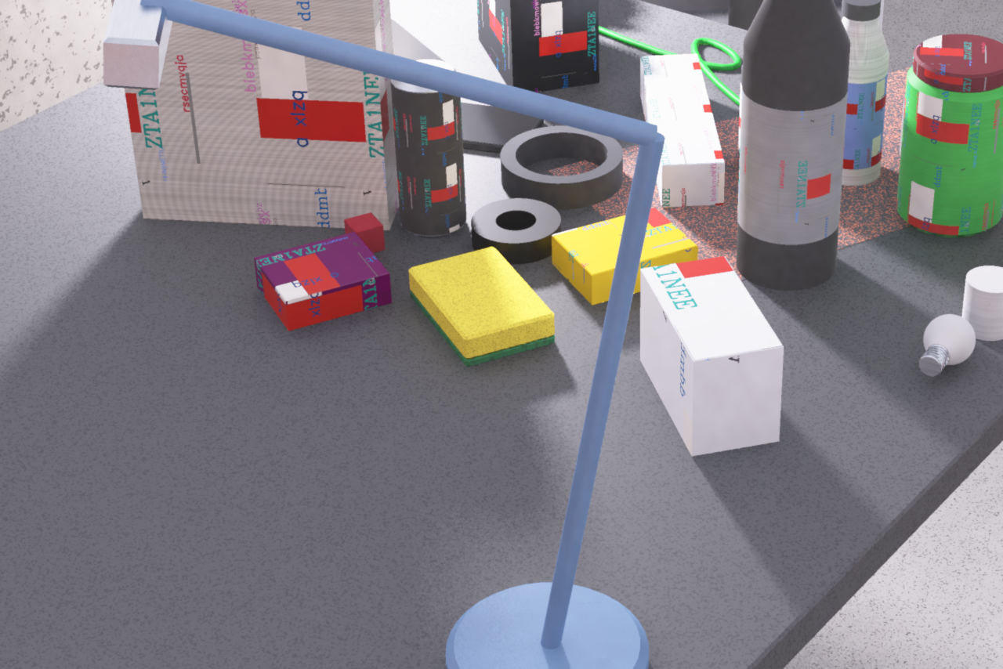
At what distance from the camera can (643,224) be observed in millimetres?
1037

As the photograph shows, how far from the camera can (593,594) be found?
1227mm

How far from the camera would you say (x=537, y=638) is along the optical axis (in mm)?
1196

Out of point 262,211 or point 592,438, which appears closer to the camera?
point 592,438

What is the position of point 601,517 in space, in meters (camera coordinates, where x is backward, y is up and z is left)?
(-1.318, -0.118, -0.064)

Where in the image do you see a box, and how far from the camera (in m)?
(323, 280), 1.522 m

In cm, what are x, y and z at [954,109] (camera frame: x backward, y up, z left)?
(-153.1, 16.8, -33.8)

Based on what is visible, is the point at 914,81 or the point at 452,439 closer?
the point at 452,439

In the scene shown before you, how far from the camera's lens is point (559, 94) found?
183.0 cm

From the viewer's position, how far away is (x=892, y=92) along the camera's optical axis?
1809mm

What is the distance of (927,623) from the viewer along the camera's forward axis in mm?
2630

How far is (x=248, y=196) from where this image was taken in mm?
1638

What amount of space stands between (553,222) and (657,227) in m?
0.084

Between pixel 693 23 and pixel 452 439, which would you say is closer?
pixel 452 439

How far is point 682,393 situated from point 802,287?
0.708 feet

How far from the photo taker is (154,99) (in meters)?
1.602

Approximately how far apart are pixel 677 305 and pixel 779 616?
247mm

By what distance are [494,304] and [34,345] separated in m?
0.341
